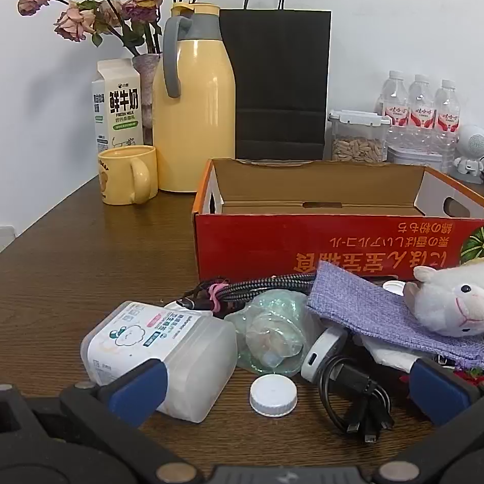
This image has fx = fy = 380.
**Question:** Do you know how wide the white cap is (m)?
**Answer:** 0.029

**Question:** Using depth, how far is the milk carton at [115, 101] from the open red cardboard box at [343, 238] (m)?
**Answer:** 0.510

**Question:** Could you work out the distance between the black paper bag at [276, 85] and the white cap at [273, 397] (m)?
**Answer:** 0.607

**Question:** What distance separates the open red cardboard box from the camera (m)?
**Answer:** 0.337

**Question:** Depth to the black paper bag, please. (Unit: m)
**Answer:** 0.660

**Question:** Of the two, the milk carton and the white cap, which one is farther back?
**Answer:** milk carton

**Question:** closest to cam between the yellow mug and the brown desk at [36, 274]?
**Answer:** brown desk

